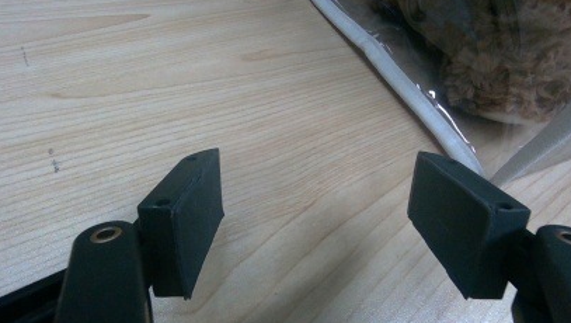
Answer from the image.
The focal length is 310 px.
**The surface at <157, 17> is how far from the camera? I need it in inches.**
Approximately 7.1 inches.

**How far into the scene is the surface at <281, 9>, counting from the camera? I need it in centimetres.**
Approximately 20.8 centimetres.

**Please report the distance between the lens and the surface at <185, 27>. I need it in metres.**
Approximately 0.178 metres.

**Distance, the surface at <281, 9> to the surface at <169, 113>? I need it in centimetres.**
Approximately 11.8 centimetres.

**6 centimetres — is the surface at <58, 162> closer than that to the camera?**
Nope.

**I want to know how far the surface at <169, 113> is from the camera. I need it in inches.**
Approximately 5.5 inches.

